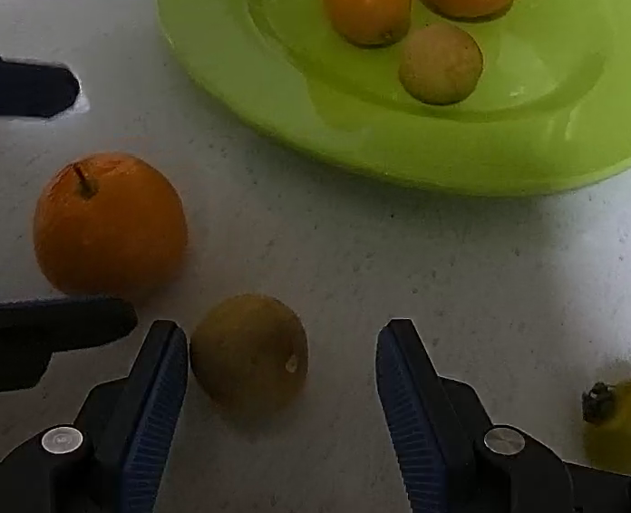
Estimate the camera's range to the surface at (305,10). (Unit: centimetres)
20.5 cm.
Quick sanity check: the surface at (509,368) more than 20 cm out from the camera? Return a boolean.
False
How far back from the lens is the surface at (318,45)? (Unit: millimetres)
195 mm.
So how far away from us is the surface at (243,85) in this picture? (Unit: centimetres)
16.9 cm.
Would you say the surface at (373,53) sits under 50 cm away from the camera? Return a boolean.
True
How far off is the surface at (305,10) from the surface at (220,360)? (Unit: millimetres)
147 mm.
